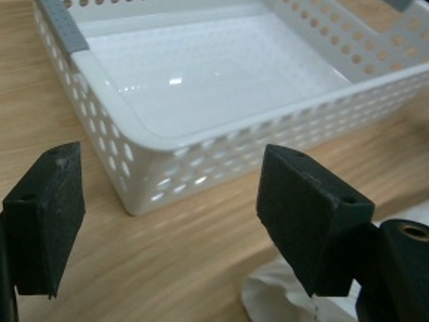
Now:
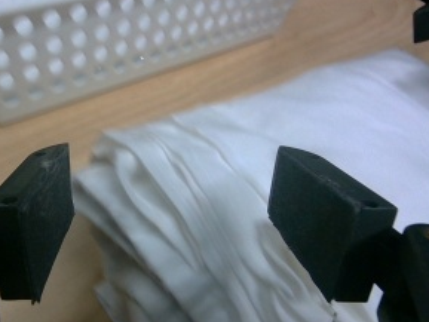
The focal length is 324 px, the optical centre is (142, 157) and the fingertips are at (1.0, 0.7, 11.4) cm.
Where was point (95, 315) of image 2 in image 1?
out of view
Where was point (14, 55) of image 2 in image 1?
[185, 165]
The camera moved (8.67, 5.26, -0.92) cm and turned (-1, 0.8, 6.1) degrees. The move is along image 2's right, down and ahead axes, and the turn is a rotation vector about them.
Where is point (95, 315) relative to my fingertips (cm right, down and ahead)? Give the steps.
In image 1: out of view, so can't triangulate
Estimated depth ≈ 15.1 cm
Right of the camera = (x - centre x) × depth / focal length = (95 - 142) × 15.1 / 324 = -2.2 cm
Down from the camera = (y - centre y) × depth / focal length = (315 - 157) × 15.1 / 324 = 7.4 cm
Offset = (right, down, depth) - fingertips = (-2.2, 7.4, 15.1) - (1.0, 0.7, 11.4) = (-3.2, 6.7, 3.7) cm
Between the fingers? no
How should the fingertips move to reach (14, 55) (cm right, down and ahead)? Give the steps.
In image 1: (185, 165)
Lens distortion: small
Without the rotation = (185, 165) rotated by (1, -0.8, -6.1) degrees = (181, 155)
Disparity in x = 181 - 14 = 167 px
Pixels from centre = 181 - 142 = 39 px
Depth = (focal length × move right - pixels from centre × move ahead) / disparity = (324 × 8.67 - 39 × (-0.92)) / 167 = (2809.08 - (-35.88)) / 167 = 2844.96 / 167 = 17.0 cm
Right of the camera = (x - centre x) × depth / focal length = (14 - 142) × 17.0 / 324 = -6.7 cm
Down from the camera = (y - centre y) × depth / focal length = (55 - 157) × 17.0 / 324 = -5.4 cm
Offset = (right, down, depth) - fingertips = (-6.7, -5.4, 17.0) - (1.0, 0.7, 11.4) = (-7.7, -6.1, 5.6) cm
Between the fingers? no
